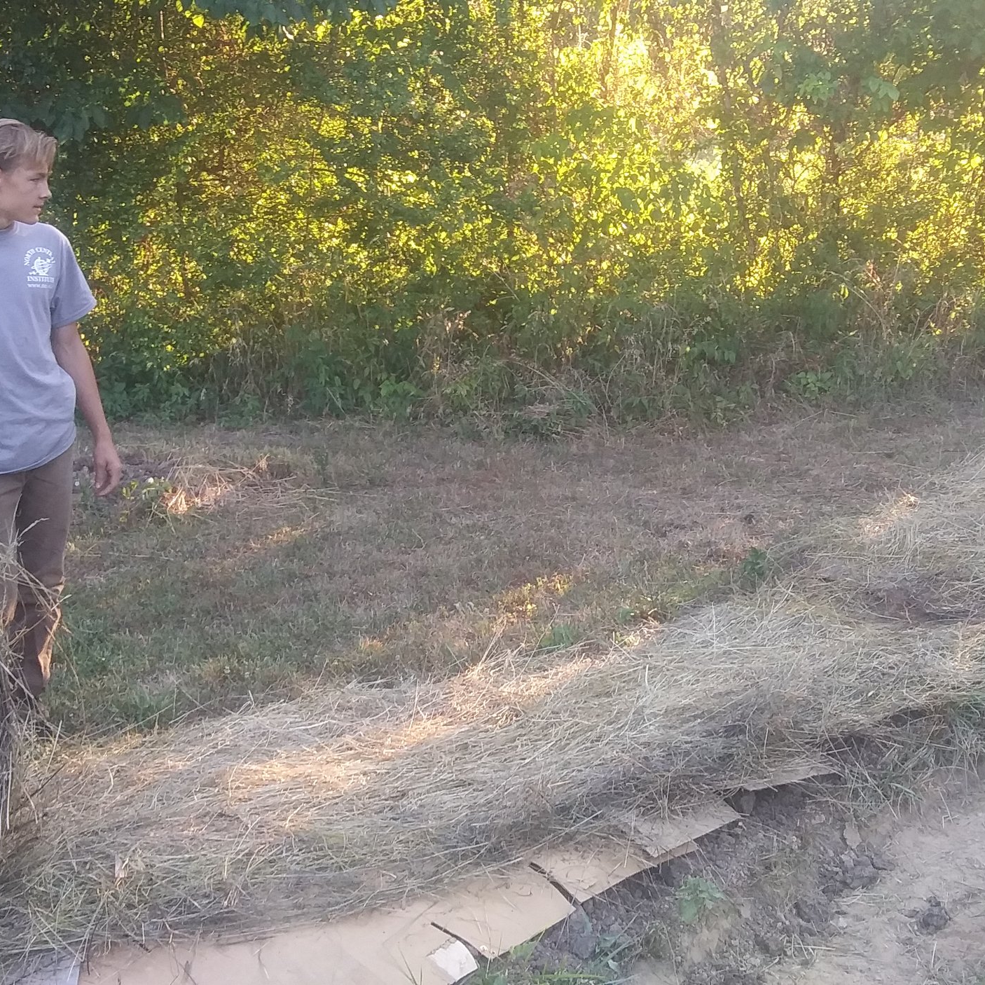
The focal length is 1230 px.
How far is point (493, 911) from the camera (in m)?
3.256
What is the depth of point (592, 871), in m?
3.439
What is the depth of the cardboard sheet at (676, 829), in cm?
359.4
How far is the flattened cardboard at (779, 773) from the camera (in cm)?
387.7
